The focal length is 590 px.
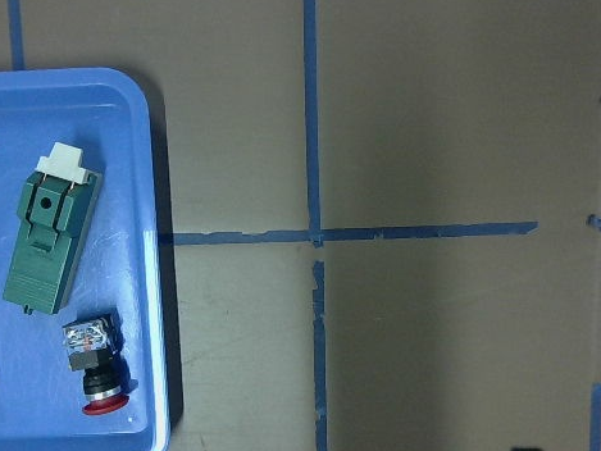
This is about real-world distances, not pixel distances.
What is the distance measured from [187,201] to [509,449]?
35.5 centimetres

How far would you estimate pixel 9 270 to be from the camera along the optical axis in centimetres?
46.8

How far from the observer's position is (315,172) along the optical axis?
0.497m

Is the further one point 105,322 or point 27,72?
point 105,322

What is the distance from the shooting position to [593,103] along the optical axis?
498 mm

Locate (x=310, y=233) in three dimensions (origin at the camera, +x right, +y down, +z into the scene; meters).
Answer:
(0.009, 0.007, 0.501)

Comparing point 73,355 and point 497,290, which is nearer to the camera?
point 73,355

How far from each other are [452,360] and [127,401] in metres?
0.283

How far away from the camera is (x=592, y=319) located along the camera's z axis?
1.686 feet

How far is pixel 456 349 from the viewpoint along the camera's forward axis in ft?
1.684

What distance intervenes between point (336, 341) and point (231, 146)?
7.42 inches

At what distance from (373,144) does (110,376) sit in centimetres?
29.3

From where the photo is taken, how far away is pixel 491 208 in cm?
50.3

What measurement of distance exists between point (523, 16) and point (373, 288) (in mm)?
252

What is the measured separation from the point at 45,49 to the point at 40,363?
266 mm

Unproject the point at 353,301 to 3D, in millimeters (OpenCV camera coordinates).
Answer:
(45, 65, 507)

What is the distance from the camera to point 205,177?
495 millimetres

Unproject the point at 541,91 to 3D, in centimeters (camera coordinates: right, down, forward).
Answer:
(19.6, -10.9, 49.6)

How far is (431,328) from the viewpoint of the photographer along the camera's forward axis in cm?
51.1

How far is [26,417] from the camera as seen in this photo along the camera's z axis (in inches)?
20.06
